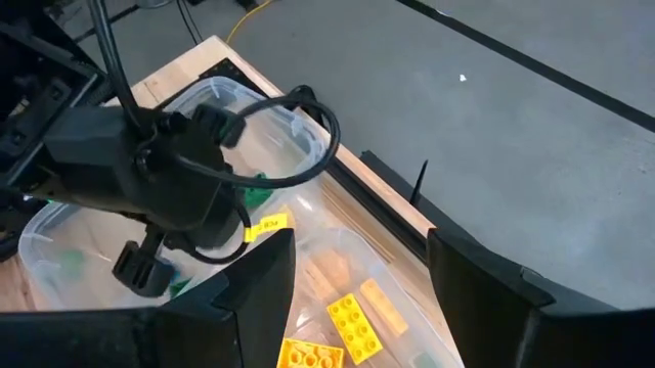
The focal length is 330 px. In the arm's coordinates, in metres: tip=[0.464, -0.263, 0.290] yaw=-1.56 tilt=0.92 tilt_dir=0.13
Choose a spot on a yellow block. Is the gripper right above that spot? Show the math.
Yellow block: pixel (360, 338)
Going straight down, the gripper lands at: (386, 341)
Gap right in the picture ≈ -0.027 m
Gap up in the picture ≈ 0.002 m
Picture right, in the arm's axes = (cos(yaw), sin(yaw)) = (cos(-1.56), sin(-1.56)) = (0.011, -1.000)
Picture up, in the arm's axes = (-sin(yaw), cos(yaw)) = (1.000, 0.011)
Move = gap right × picture right + gap up × picture up = -0.027 × (0.011, -1.000) + 0.002 × (1.000, 0.011) = (0.002, 0.027) m
New position = tip + move = (0.464, -0.263) + (0.002, 0.027) = (0.466, -0.236) m
Distance to move = √(0.002² + 0.027²) = 0.027 m
Lined up (within 0.02 m)? 0.027 ≥ 0.02, so no
